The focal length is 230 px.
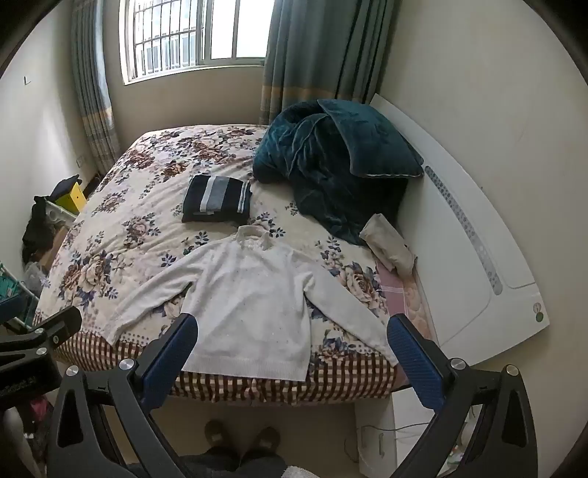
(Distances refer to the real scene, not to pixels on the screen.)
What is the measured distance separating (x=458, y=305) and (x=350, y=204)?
611 millimetres

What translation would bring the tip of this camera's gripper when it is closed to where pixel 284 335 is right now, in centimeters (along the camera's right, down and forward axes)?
(-2.9, 21.7, 51.0)

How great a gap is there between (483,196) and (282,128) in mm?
994

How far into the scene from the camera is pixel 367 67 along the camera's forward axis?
1.169m

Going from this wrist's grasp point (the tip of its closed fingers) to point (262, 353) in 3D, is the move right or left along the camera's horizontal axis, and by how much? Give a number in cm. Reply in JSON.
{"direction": "left", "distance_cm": 9.0}

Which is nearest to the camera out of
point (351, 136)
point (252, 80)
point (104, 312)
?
point (104, 312)

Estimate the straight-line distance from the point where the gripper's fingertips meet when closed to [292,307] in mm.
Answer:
587

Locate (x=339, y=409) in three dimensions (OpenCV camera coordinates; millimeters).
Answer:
(226, 801, 913)

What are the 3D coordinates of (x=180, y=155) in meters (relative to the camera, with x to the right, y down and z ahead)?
(-0.685, -0.567, 1.156)

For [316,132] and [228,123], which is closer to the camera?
[316,132]

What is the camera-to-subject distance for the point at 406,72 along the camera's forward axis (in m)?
0.927

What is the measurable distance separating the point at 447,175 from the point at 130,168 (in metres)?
1.683

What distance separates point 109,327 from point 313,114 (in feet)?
4.309

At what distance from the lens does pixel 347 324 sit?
693 millimetres

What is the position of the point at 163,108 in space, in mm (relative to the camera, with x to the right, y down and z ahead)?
(-1132, -1230, 1436)

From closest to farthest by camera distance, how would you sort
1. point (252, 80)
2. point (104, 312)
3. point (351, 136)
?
1. point (104, 312)
2. point (351, 136)
3. point (252, 80)

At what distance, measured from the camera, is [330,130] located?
3.194ft

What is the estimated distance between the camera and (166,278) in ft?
2.273

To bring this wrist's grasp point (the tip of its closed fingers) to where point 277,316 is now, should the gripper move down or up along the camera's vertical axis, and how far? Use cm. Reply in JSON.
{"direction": "down", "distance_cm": 16.7}

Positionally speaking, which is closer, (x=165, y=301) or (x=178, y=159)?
(x=165, y=301)

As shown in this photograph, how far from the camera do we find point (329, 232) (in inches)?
37.45

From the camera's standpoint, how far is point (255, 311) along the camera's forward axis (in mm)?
677

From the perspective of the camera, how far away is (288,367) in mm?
578

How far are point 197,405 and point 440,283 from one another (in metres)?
1.198

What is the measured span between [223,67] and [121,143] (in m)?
1.279

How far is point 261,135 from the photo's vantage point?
1.348 m

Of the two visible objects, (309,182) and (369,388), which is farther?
(309,182)
